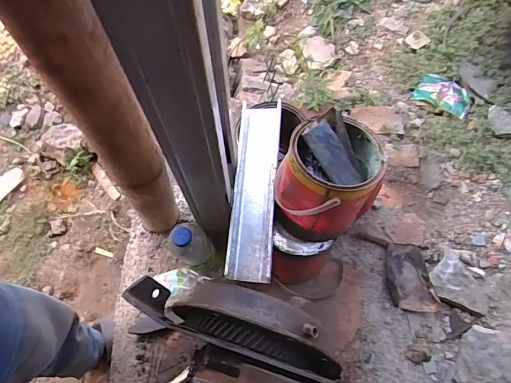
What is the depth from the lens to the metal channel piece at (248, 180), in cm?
74.2
